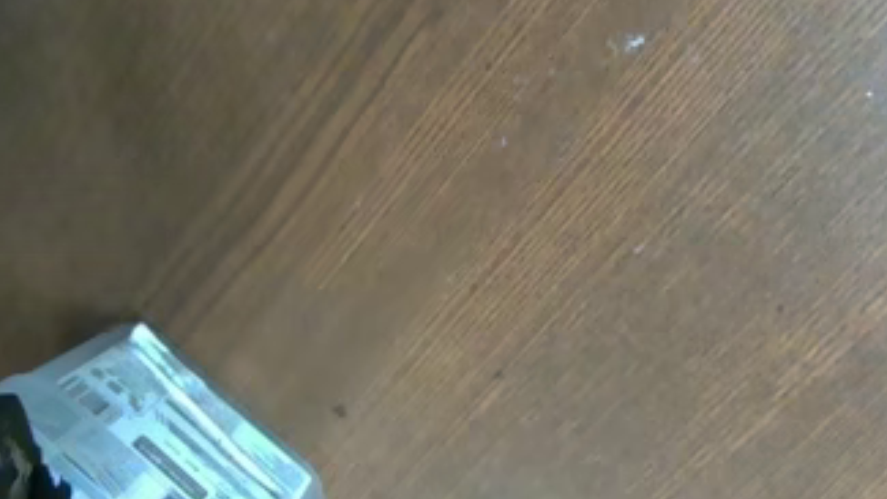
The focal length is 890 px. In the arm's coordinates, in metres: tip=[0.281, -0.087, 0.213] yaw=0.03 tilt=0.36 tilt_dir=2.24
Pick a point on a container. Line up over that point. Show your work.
Container: at (200, 494)
Where the gripper would land: (603, 133)
Error right in the image ≈ -0.127 m
Error up in the image ≈ -0.119 m
Image right, in the arm's axes = (cos(yaw), sin(yaw)) = (cos(0.03), sin(0.03)) = (1.000, 0.030)
Image up, in the arm's axes = (-sin(yaw), cos(yaw)) = (-0.030, 1.000)
Move = error right · image right + error up · image up = -0.127 · (1.000, 0.030) + (-0.119) · (-0.030, 1.000) = (-0.123, -0.123) m
Target = tip + move = (0.281, -0.087) + (-0.123, -0.123) = (0.158, -0.210) m
Length of the move = √((-0.123)² + (-0.123)²) = 0.174 m
Already lined up (within 0.02 m)? 0.174 ≥ 0.02, so no
